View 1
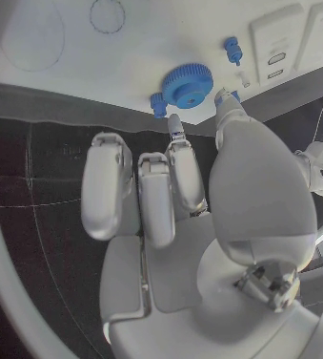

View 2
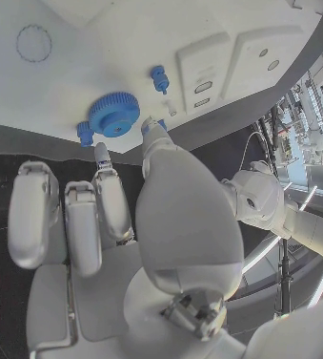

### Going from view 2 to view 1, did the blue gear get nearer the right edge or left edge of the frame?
right edge

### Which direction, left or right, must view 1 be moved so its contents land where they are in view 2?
left

